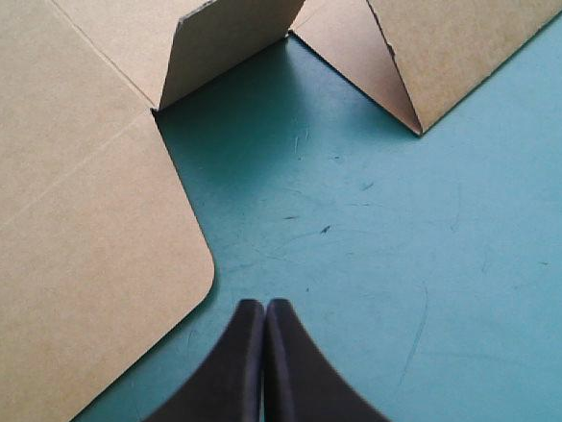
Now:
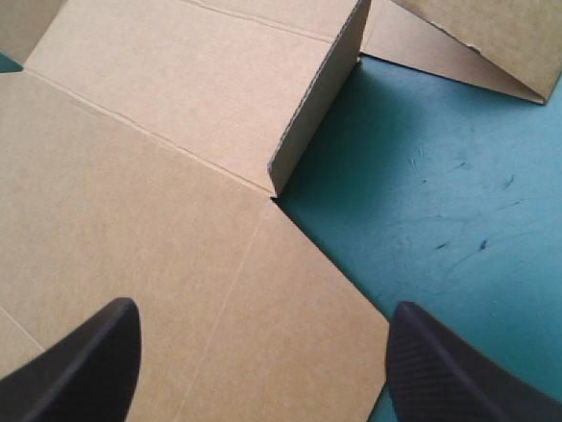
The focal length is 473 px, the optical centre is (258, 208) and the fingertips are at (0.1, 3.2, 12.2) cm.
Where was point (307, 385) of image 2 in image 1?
[98, 301]
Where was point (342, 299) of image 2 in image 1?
[178, 228]
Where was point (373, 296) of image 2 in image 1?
[210, 238]
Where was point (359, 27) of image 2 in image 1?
out of view
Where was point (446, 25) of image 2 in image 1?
[380, 13]
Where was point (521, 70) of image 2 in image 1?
[416, 93]
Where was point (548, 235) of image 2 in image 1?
[382, 239]
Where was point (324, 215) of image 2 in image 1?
[195, 152]
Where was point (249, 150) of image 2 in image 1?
[149, 59]
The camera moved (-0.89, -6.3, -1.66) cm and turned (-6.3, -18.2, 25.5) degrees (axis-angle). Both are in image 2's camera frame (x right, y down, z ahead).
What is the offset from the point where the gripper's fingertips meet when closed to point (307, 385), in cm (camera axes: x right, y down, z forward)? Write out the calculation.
In image 1: (98, 301)
Lens distortion: small
Corrected for the turn = (98, 301) rotated by (6.3, 18.2, -25.5) degrees = (291, 271)
Parallax in y = 271 − 385 = -114 px
Pixels from centre = 271 − 208 = 63 px
Depth = (focal length × move down − pixels from centre × move ahead) / parallax = (473 × (-6.3) − 63 × (-1.66)) / (-114) = (-2979.9 − (-104.58)) / (-114) = -2875.32 / (-114) = 25.2 cm
Right of the camera = (x − centre x) × depth / focal length = (307 − 258) × 25.2 / 473 = 2.6 cm
Down from the camera = (y − centre y) × depth / focal length = (385 − 208) × 25.2 / 473 = 9.4 cm
From the fingertips = (right, down, depth) − fingertips = (2.6, 9.4, 25.2) − (0.1, 3.2, 12.2) = (2.5, 6.2, 13.0) cm
Would closing now pinch that exact spot? no
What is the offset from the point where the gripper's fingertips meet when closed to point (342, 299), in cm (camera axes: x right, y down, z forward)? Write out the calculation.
In image 1: (178, 228)
Lens distortion: small
Corrected for the turn = (178, 228) rotated by (6.3, 18.2, -25.5) degrees = (330, 176)
Parallax in y = 176 − 299 = -123 px
Pixels from centre = 176 − 208 = -32 px
Depth = (focal length × move down − pixels from centre × move ahead) / parallax = (473 × (-6.3) − (-32) × (-1.66)) / (-123) = (-2979.9 − 53.12) / (-123) = -3033.02 / (-123) = 24.7 cm
Right of the camera = (x − centre x) × depth / focal length = (342 − 258) × 24.7 / 473 = 4.4 cm
Down from the camera = (y − centre y) × depth / focal length = (299 − 208) × 24.7 / 473 = 4.8 cm
From the fingertips = (right, down, depth) − fingertips = (4.4, 4.8, 24.7) − (0.1, 3.2, 12.2) = (4.3, 1.6, 12.5) cm
Would closing now pinch that exact spot? no
